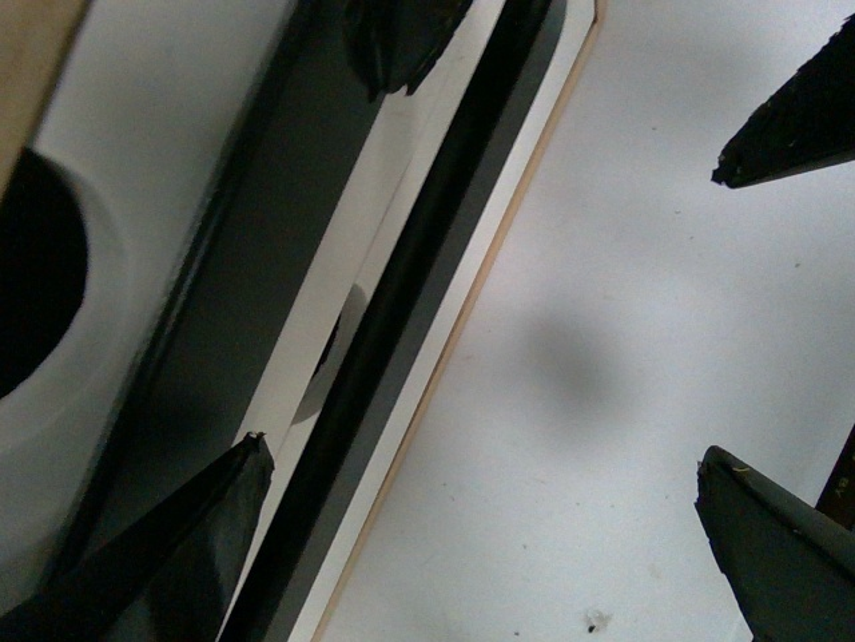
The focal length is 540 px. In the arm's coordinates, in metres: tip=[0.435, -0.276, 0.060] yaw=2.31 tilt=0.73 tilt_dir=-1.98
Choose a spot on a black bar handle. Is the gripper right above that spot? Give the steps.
Black bar handle: pixel (394, 336)
Spot straight below the gripper: (551, 421)
Offset right in the picture ≈ -0.005 m
Offset up in the picture ≈ 0.017 m
Picture right, in the arm's axes = (cos(yaw), sin(yaw)) = (cos(2.31), sin(2.31)) = (-0.674, 0.739)
Picture up, in the arm's axes = (-sin(yaw), cos(yaw)) = (-0.739, -0.674)
Move = offset right × picture right + offset up × picture up = -0.005 × (-0.674, 0.739) + 0.017 × (-0.739, -0.674) = (-0.009, -0.015) m
Goal = tip + move = (0.435, -0.276) + (-0.009, -0.015) = (0.426, -0.291) m
Length of the move = √((-0.009)² + (-0.015)²) = 0.017 m
Lined up (within 0.02 m)? 0.017 < 0.02, so yes
